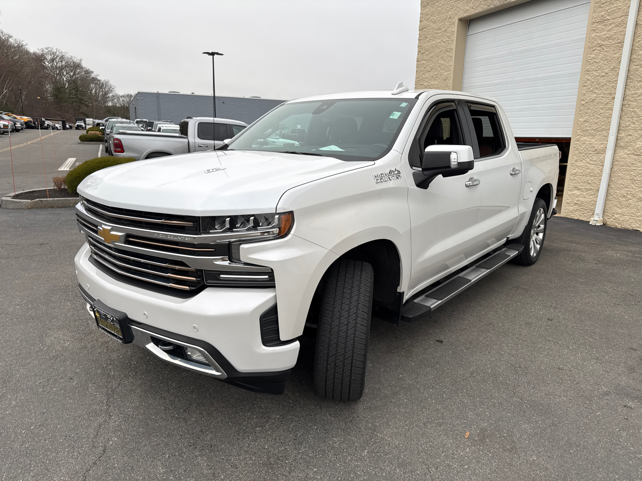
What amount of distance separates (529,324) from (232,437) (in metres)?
2.77

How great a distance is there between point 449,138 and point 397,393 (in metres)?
2.08

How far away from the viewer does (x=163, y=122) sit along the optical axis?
84.5ft

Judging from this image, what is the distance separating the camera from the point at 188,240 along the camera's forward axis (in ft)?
6.84

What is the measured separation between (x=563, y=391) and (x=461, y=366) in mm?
635

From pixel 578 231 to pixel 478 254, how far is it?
4.86 m

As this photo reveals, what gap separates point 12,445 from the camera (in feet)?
7.53

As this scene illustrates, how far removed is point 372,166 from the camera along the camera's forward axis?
263 cm

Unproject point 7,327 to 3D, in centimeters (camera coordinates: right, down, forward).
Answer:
(-251, 70, 360)

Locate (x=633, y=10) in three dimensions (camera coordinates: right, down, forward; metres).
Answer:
(5.29, -3.90, 7.63)

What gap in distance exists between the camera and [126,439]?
7.76ft

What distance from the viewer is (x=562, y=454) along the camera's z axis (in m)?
2.31

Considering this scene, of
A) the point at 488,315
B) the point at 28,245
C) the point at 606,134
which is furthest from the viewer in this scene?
the point at 606,134

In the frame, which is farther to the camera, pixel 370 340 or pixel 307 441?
pixel 370 340

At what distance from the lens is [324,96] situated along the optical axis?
157 inches

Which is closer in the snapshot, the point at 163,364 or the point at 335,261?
the point at 335,261

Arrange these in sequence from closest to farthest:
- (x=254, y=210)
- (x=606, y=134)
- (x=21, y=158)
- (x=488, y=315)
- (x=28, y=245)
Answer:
(x=254, y=210)
(x=488, y=315)
(x=28, y=245)
(x=606, y=134)
(x=21, y=158)

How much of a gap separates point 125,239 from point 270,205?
33.8 inches

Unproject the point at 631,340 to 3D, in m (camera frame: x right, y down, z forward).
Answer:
(2.52, 0.81, 3.65)

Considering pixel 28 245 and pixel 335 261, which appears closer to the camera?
pixel 335 261

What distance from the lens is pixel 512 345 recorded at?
3520 millimetres

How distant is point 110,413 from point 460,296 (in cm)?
328

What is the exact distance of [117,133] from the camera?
1128cm
